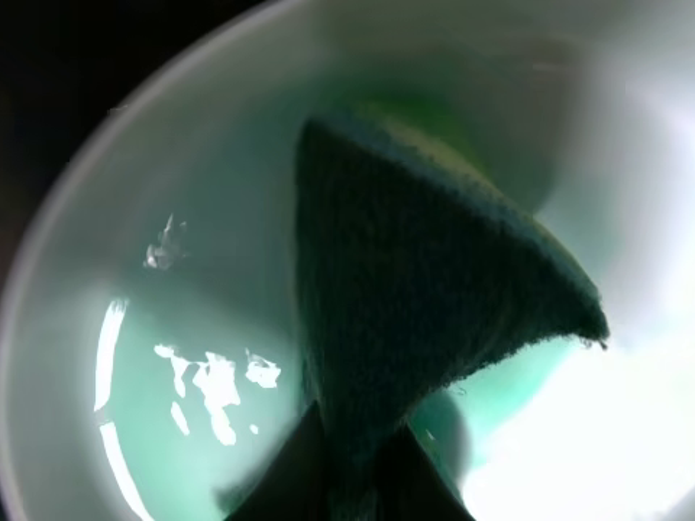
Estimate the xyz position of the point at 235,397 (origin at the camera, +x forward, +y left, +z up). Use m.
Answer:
(0.111, 0.026, -0.032)

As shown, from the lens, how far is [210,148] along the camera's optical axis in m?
0.094

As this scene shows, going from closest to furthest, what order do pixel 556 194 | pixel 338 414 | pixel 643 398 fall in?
pixel 338 414, pixel 556 194, pixel 643 398

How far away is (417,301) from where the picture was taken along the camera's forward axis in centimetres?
8.7

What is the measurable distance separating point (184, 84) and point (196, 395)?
2.71 inches

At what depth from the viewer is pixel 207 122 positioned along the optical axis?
92mm

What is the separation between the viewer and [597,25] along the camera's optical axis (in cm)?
9.0

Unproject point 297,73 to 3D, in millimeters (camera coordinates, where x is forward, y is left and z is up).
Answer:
(89, 9, 36)

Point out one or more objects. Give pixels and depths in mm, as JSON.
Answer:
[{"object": "dark green sponge", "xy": [435, 303], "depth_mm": 87}]

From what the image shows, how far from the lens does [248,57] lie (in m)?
0.087

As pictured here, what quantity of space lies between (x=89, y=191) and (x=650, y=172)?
0.392 ft

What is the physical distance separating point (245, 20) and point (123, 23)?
22 mm

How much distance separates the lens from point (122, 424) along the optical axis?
0.111m

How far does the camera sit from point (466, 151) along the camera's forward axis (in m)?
0.098

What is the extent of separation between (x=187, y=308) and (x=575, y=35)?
99 mm

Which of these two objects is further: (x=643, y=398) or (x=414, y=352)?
(x=643, y=398)

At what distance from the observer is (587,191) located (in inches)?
4.07
